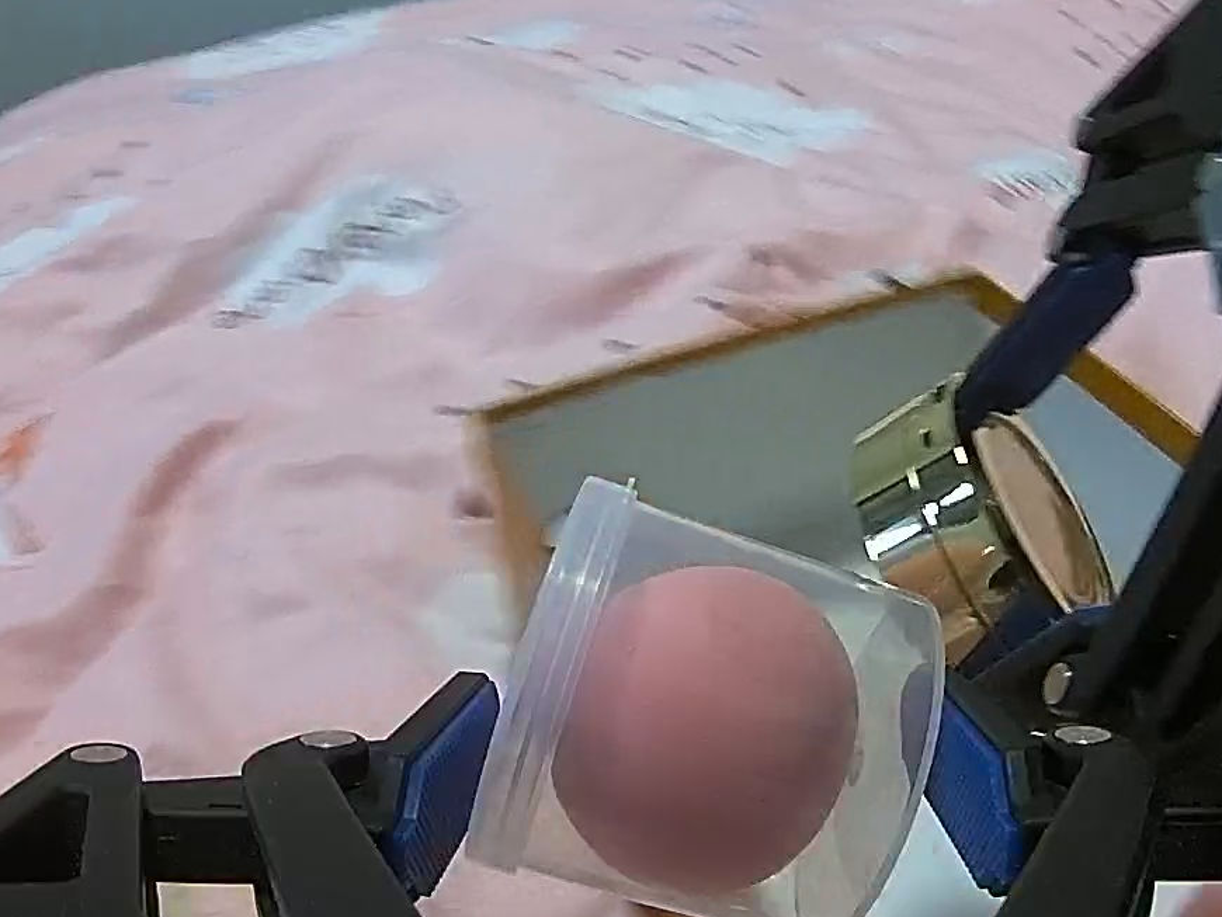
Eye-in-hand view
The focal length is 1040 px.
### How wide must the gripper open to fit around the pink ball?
0.036 metres

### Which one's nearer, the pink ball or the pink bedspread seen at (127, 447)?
the pink ball

